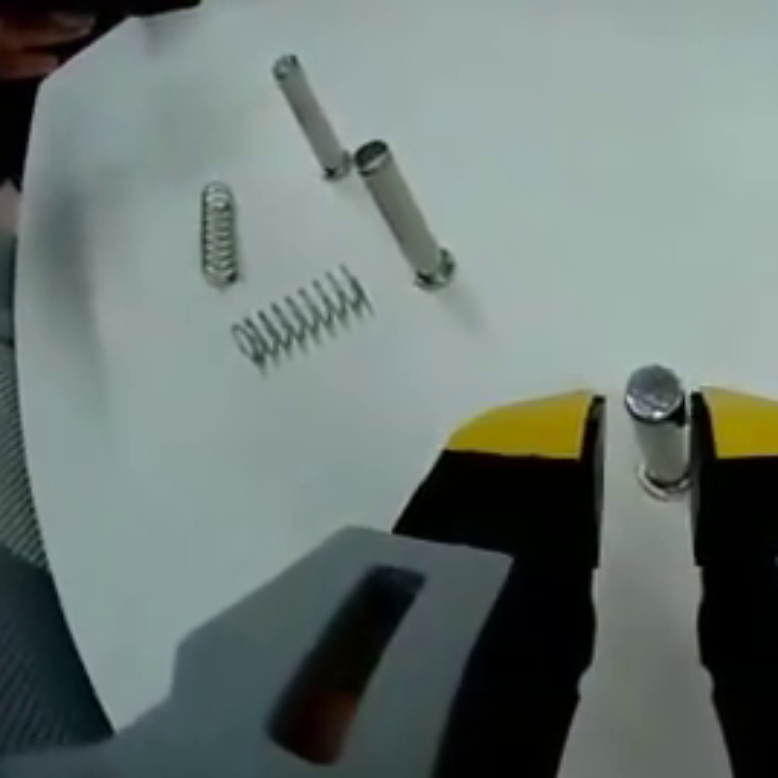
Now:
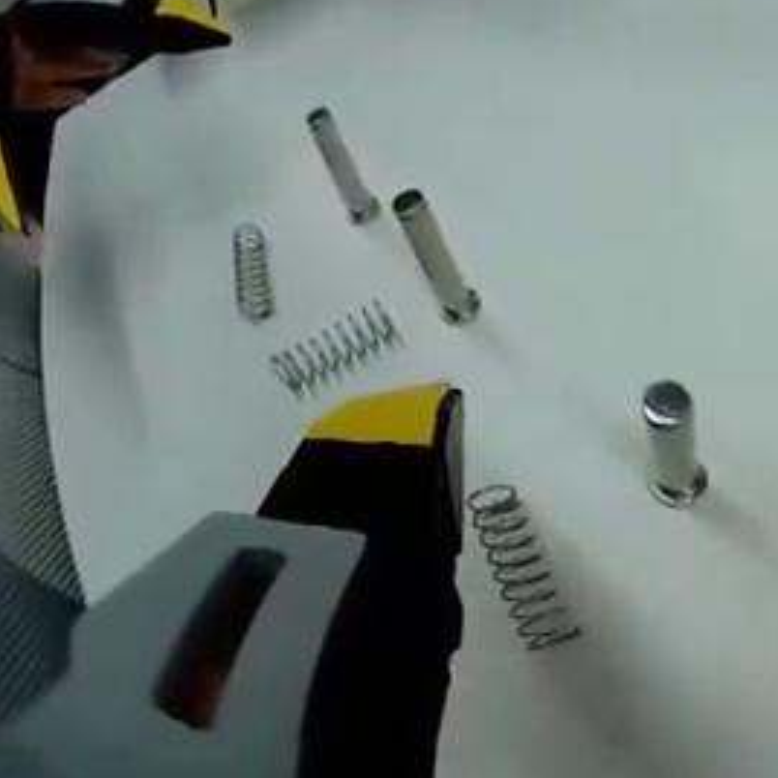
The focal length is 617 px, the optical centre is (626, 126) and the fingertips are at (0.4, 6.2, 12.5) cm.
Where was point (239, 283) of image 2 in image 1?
[205, 245]
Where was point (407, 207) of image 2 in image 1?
[370, 160]
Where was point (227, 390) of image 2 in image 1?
[190, 360]
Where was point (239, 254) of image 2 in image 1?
[206, 215]
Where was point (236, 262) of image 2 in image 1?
[203, 224]
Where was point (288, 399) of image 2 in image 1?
[251, 370]
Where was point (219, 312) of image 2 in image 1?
[184, 277]
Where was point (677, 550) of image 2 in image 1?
[668, 547]
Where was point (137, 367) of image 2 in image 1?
[102, 337]
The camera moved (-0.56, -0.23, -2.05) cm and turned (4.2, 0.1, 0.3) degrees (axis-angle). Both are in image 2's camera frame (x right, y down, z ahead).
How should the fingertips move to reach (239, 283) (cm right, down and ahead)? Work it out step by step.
In image 1: (205, 245)
Lens distortion: too large to triangulate
Estimated depth ≈ 23.4 cm
Right of the camera ≈ -17.6 cm
Down from the camera ≈ 7.1 cm
Offset = (right, down, depth) - fingertips = (-17.6, 7.1, 23.4) - (0.4, 6.2, 12.5) = (-18.0, 0.9, 10.9) cm
Is that point where the fingertips would close? no
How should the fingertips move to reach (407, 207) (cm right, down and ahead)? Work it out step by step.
In image 1: (370, 160)
Lens distortion: too large to triangulate
Estimated depth ≈ 18.9 cm
Right of the camera ≈ -7.1 cm
Down from the camera ≈ 2.6 cm
Offset = (right, down, depth) - fingertips = (-7.1, 2.6, 18.9) - (0.4, 6.2, 12.5) = (-7.5, -3.6, 6.4) cm
Is that point where the fingertips would close? no
